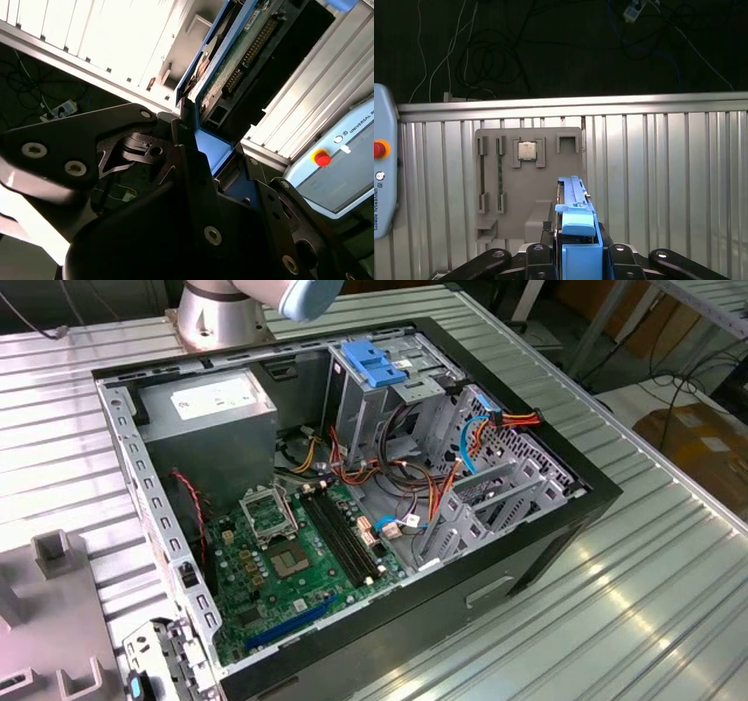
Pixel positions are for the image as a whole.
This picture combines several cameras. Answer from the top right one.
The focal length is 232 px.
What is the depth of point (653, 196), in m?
0.450
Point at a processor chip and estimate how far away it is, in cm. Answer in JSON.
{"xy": [527, 150], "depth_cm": 43.3}
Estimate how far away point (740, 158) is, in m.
0.444
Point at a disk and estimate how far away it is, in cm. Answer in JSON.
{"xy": [574, 201], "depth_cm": 16.1}
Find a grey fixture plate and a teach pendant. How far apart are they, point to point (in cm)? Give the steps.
Grey fixture plate: at (509, 193), depth ≈ 44.7 cm
Teach pendant: at (383, 169), depth ≈ 42.7 cm
Gap in the image plane ≈ 23.7 cm
Depth gap = 44.7 - 42.7 = 2.0 cm
Distance = sqrt(gap in the image plane^2 + depth gap^2) = sqrt(23.7^2 + 2.0^2) = 23.8 cm
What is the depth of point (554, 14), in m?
1.253
